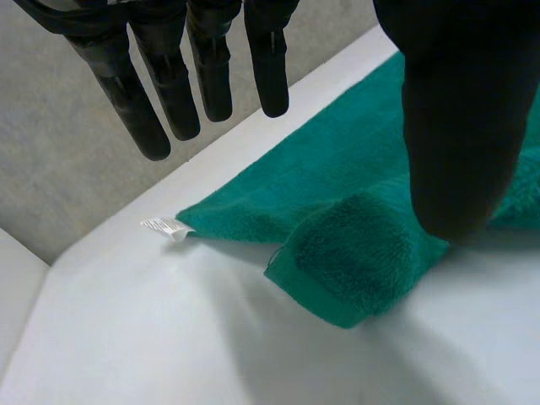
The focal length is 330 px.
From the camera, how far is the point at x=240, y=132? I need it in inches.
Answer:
I'd estimate 24.5in.
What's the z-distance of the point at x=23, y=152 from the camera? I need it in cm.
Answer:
55.3cm.
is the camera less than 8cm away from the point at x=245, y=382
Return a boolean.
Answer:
False
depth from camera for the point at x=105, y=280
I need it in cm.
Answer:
I'd estimate 42.5cm.
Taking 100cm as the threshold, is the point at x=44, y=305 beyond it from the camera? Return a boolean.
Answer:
False
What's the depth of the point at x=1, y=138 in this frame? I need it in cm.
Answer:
The point at x=1, y=138 sits about 53.6cm away.
